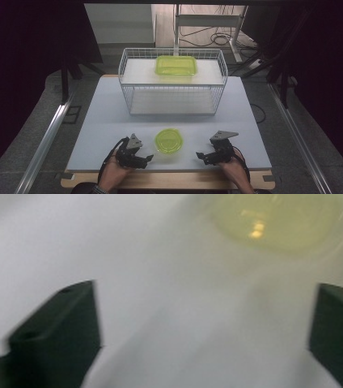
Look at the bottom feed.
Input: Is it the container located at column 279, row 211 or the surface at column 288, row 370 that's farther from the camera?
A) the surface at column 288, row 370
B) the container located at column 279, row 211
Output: B) the container located at column 279, row 211
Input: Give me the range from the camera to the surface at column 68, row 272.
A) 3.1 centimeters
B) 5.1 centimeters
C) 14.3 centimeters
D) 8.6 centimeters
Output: C) 14.3 centimeters
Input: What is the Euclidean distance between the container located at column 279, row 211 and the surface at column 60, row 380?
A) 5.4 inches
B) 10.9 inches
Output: A) 5.4 inches
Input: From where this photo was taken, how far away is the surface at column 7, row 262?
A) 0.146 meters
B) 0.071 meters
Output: A) 0.146 meters
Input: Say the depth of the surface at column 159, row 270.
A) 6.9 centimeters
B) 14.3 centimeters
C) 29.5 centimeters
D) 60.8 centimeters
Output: B) 14.3 centimeters
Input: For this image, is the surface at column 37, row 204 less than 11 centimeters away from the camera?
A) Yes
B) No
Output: B) No
